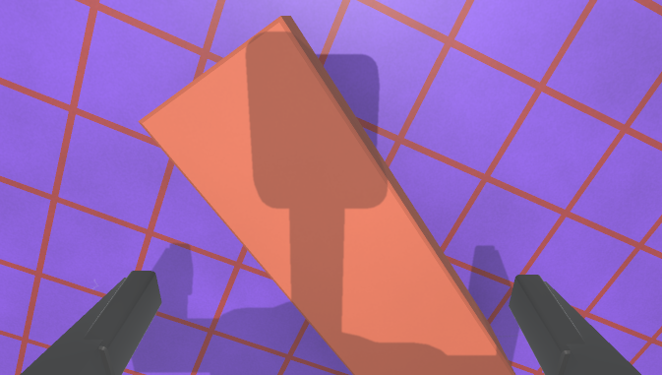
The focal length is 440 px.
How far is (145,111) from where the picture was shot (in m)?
0.138

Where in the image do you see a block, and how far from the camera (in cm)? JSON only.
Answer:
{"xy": [331, 224], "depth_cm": 11.9}

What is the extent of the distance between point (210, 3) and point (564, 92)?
109 mm

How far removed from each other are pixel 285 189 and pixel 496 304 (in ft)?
0.323

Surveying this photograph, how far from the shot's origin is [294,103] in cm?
10.8

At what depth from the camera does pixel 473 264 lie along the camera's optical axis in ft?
0.515

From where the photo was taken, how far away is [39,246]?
0.155 metres

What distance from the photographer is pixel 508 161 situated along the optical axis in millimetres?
143

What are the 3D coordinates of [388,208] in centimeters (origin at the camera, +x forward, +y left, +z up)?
(11.8, -1.5, -0.6)

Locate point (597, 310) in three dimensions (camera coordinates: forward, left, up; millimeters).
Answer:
(164, -102, -47)

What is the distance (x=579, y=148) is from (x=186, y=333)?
0.155m

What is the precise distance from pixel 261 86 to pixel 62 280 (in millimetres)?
113

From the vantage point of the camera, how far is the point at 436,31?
129mm

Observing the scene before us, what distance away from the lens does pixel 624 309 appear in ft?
0.538

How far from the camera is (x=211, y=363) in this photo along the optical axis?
0.569 feet
